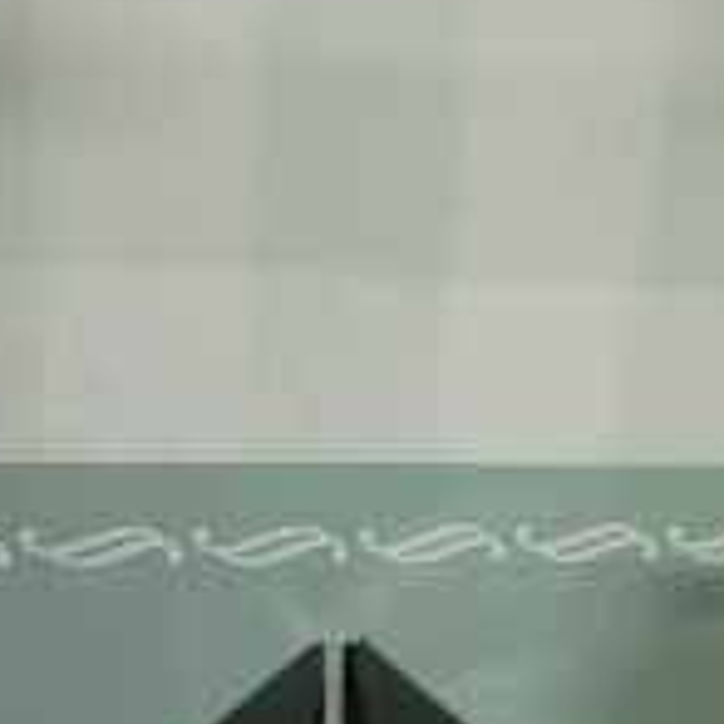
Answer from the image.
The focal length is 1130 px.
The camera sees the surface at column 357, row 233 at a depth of 24cm.
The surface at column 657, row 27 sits 24cm from the camera.
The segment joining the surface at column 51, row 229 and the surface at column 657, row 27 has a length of 13cm.
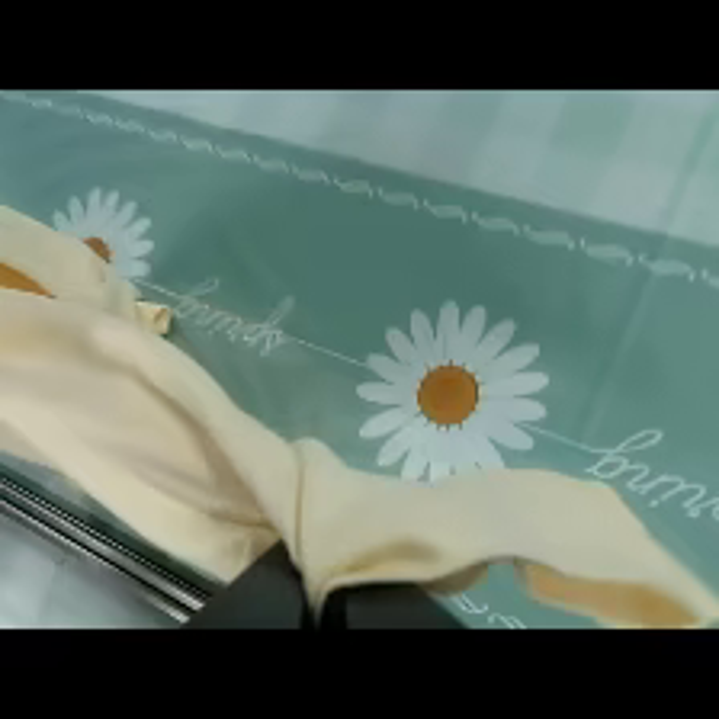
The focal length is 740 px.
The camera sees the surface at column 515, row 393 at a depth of 46cm.
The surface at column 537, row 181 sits 47cm from the camera.
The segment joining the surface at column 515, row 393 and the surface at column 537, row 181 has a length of 14cm.
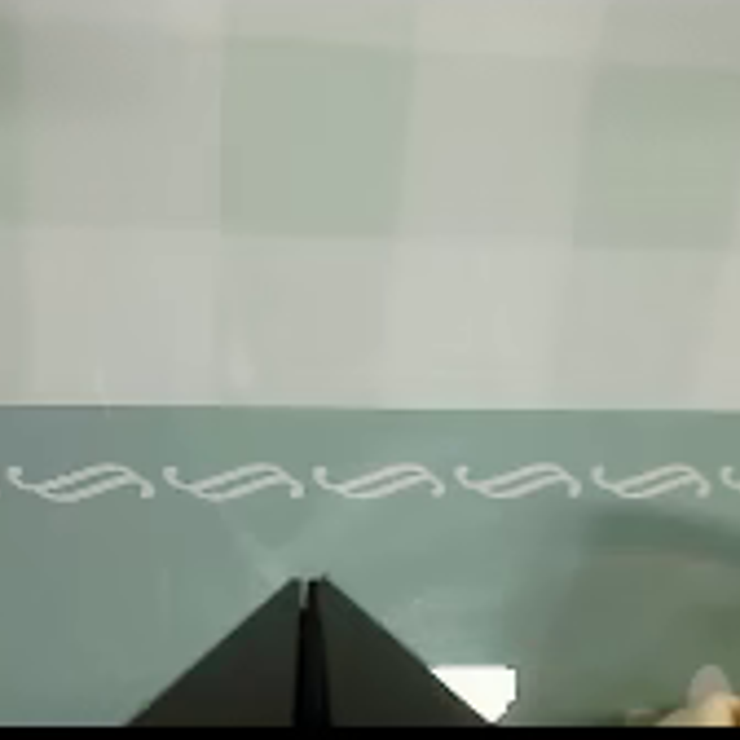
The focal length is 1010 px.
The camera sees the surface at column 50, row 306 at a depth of 23cm.
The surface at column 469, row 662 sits 29cm from the camera.
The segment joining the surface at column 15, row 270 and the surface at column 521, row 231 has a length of 12cm.
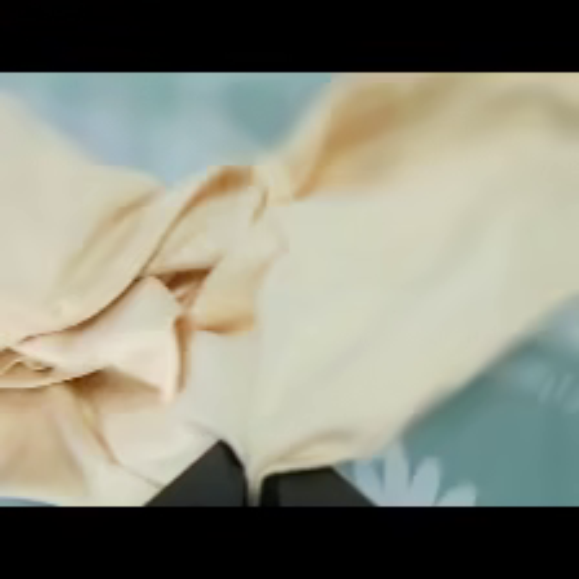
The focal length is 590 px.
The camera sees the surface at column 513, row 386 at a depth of 26cm.
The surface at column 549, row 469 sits 26cm from the camera.
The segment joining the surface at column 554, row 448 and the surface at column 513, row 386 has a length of 3cm.
